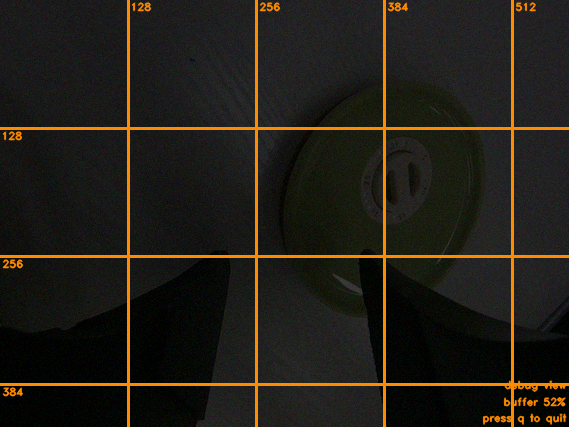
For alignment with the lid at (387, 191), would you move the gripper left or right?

right

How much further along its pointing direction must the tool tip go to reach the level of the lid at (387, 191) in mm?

37

